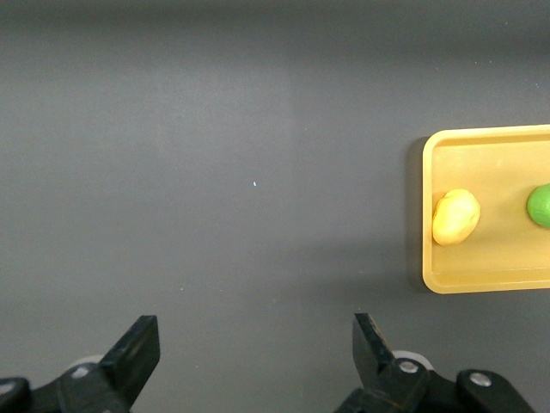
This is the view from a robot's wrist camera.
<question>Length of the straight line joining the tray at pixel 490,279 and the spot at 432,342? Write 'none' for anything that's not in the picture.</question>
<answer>147 millimetres</answer>
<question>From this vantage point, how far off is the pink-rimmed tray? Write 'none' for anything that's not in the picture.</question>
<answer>none</answer>
